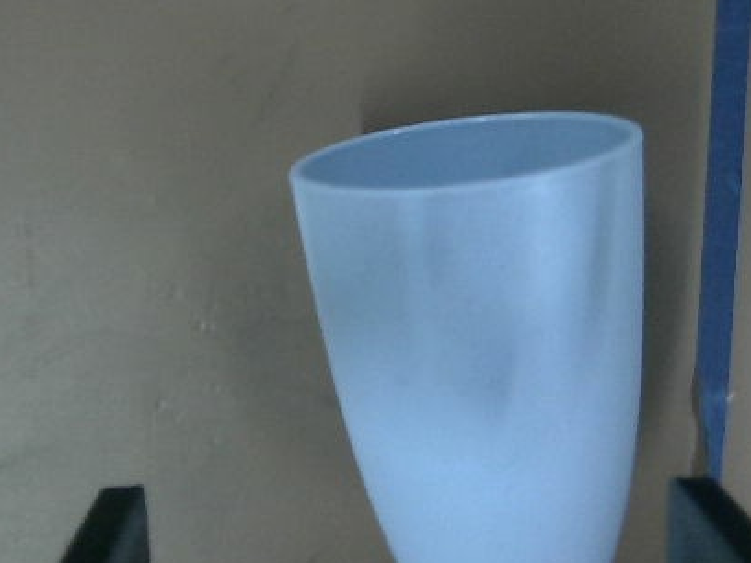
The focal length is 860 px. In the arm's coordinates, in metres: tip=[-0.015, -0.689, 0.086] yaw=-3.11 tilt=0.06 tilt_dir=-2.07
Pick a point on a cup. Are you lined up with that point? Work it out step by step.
Cup: at (483, 376)
Where the gripper would land: (392, 457)
Error right in the image ≈ 0.018 m
Error up in the image ≈ 0.020 m
Image right, in the arm's axes = (cos(yaw), sin(yaw)) = (cos(-3.11), sin(-3.11)) = (-1.000, -0.032)
Image up, in the arm's axes = (-sin(yaw), cos(yaw)) = (0.032, -1.000)
Move = error right · image right + error up · image up = 0.018 · (-1.000, -0.032) + 0.020 · (0.032, -1.000) = (-0.017, -0.021) m
Goal = tip + move = (-0.015, -0.689) + (-0.017, -0.021) = (-0.032, -0.710) m
Distance to move = √((-0.017)² + (-0.021)²) = 0.027 m
Lined up (within 0.02 m)? 0.027 ≥ 0.02, so no
